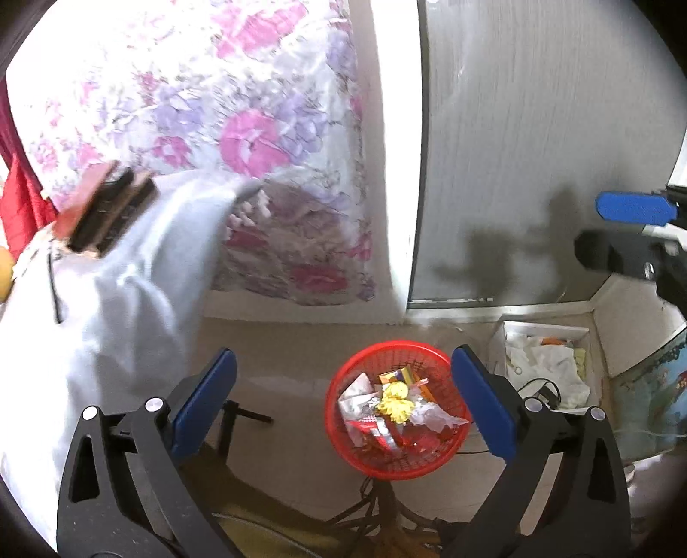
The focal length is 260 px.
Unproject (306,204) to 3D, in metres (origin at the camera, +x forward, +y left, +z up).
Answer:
(0.353, 0.052, 0.097)

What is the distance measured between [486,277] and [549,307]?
375mm

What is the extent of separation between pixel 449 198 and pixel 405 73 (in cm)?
26.9

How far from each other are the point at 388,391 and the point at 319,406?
49.2cm

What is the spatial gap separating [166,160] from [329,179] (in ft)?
0.931

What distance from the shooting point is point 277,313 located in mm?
858

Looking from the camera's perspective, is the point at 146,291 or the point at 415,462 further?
the point at 415,462

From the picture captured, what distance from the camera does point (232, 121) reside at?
0.882ft

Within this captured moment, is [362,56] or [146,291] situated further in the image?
[362,56]

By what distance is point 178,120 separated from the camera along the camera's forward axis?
0.274 meters

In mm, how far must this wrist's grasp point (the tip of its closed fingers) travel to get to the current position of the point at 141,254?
149

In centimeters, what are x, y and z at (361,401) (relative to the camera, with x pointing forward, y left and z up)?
(37.9, -2.7, -19.8)

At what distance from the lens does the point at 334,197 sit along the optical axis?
0.339 meters

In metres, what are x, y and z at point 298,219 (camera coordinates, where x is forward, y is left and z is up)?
(0.380, 0.067, 0.080)

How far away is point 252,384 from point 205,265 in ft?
2.427

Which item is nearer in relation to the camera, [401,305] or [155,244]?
[155,244]

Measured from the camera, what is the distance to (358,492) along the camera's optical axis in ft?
1.803

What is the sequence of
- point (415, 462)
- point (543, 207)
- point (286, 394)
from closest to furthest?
1. point (415, 462)
2. point (543, 207)
3. point (286, 394)

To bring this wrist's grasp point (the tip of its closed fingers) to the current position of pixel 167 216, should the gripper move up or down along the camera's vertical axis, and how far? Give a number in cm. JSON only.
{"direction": "up", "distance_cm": 7.8}

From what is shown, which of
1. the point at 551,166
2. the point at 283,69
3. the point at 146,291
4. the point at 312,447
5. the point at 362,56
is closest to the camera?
the point at 146,291

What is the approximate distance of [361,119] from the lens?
283mm

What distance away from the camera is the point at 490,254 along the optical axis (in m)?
0.591

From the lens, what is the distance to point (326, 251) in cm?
42.1

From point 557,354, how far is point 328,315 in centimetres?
76.4

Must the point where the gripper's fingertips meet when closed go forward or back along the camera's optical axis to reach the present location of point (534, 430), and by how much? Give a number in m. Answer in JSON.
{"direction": "back", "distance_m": 0.080}

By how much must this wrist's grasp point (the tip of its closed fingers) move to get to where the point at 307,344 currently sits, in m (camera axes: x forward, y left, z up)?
(0.726, 0.123, -0.201)

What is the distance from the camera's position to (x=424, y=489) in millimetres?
521
